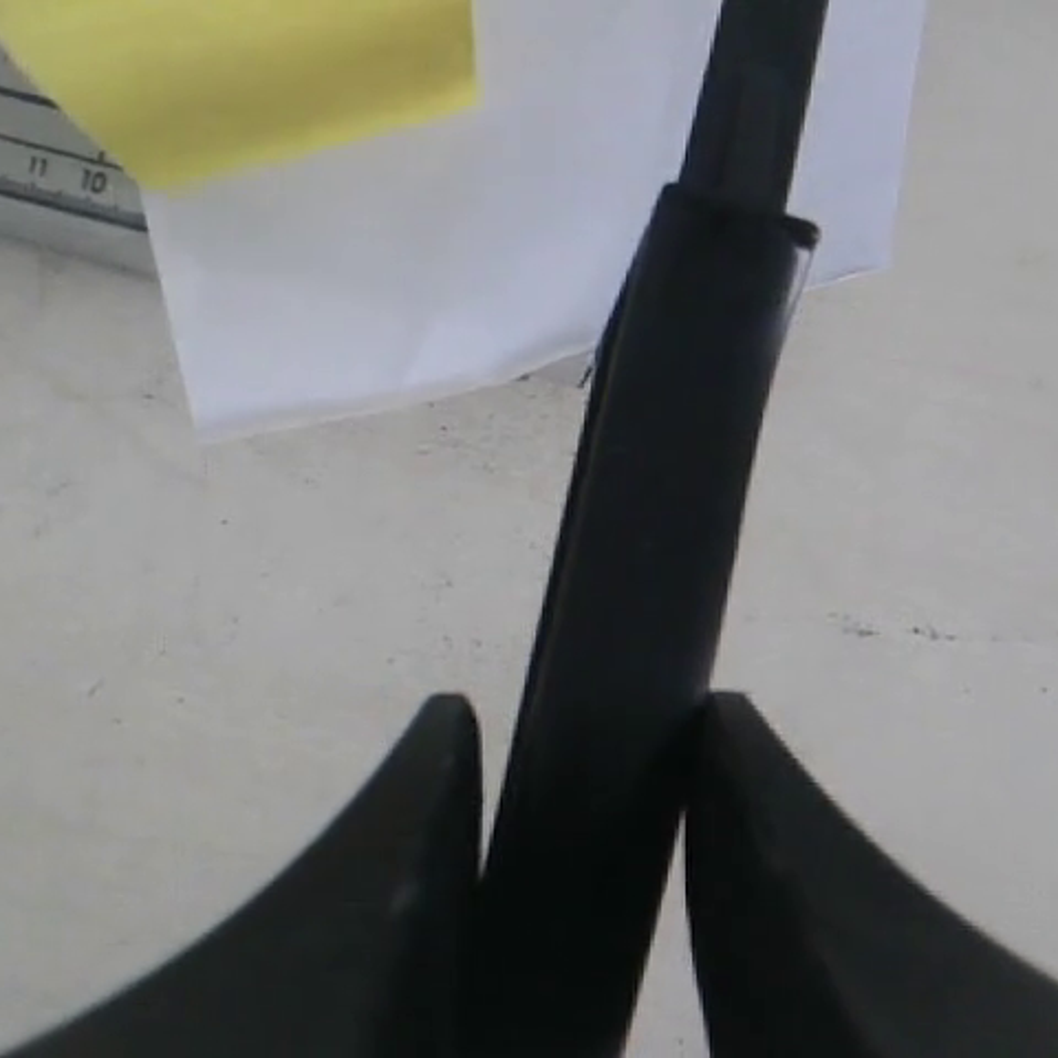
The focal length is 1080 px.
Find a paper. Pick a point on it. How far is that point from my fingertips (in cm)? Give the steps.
Where the fingertips would meet: at (582, 770), depth ≈ 12.0 cm
Paper: at (197, 89), depth ≈ 16.2 cm
Forward = object depth - fingertip depth = 16.2 - 12.0 = 4.2 cm
Right of the fingertips ≈ -5.7 cm
Down from the fingertips ≈ -9.0 cm
Total distance = √(forward² + right² + down²) = √(4.2² + (-5.7)² + (-9.0)²) = 11.5 cm
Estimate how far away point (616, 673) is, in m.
0.106
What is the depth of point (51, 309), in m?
0.231
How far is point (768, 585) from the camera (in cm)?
23.4
